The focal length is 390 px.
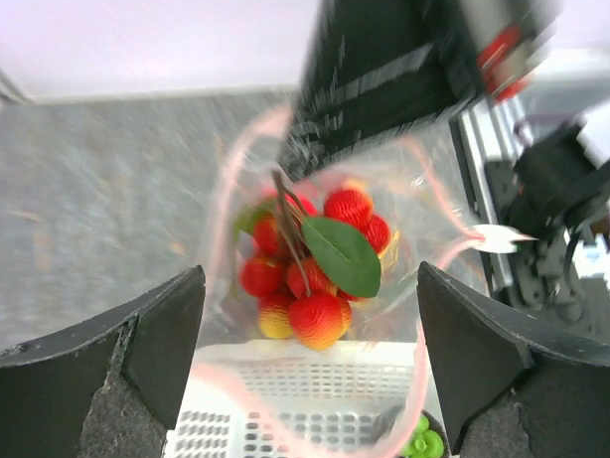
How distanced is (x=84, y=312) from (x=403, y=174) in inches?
16.72

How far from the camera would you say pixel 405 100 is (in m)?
0.14

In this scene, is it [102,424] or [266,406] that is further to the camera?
[266,406]

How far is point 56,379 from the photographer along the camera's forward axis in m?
0.07

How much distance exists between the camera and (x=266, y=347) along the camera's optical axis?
32.1 cm

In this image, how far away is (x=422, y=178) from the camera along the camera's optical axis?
0.51 meters

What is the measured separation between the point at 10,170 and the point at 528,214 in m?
0.68

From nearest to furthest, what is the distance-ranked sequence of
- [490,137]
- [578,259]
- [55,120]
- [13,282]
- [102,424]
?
[102,424] → [578,259] → [13,282] → [490,137] → [55,120]

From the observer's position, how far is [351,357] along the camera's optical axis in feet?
1.02

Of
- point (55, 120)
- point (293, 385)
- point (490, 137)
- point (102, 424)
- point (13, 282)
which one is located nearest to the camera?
point (102, 424)

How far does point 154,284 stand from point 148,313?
392 mm

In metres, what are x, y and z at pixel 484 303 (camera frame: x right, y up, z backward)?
(0.048, -0.020, -0.103)

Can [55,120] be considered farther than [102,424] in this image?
Yes

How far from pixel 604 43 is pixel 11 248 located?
917 millimetres

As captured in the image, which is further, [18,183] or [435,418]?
[18,183]

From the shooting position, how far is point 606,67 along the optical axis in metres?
0.58

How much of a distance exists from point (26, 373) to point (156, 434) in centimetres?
5.8

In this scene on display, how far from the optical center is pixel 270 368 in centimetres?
31.4

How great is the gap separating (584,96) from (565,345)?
645 mm

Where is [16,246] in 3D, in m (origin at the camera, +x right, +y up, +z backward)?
(-0.367, -0.023, -0.498)

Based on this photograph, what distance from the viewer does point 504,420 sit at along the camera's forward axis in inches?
3.18

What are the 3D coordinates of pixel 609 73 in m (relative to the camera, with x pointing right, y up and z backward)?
(0.470, 0.241, -0.581)

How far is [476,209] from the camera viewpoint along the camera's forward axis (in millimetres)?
482
